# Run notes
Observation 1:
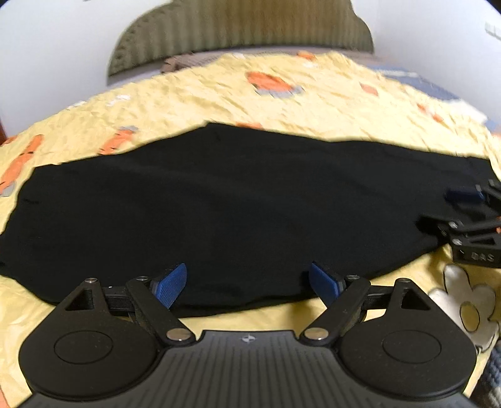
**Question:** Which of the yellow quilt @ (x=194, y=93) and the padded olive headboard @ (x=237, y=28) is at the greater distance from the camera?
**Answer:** The padded olive headboard

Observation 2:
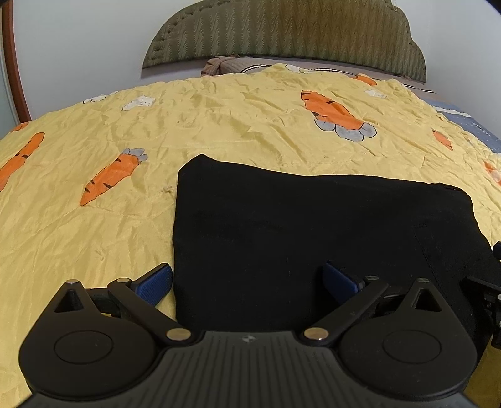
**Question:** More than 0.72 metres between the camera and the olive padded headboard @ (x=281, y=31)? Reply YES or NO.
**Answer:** YES

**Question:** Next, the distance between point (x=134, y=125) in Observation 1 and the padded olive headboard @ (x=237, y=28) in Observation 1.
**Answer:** 1.186 metres

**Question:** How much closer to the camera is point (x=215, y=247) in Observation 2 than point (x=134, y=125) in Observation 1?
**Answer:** 0.199 metres

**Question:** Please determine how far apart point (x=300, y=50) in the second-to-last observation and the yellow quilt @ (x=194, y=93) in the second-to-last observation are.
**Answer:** 1.174 metres

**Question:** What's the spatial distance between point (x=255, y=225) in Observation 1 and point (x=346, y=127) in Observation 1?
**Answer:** 0.251 metres

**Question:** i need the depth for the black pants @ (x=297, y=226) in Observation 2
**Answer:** 0.160 metres

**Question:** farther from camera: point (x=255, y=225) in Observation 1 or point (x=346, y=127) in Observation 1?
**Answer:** Point (x=346, y=127) in Observation 1

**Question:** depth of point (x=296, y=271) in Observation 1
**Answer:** 0.163 metres

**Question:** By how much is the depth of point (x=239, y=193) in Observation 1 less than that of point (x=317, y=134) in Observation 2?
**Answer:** 0.082 metres

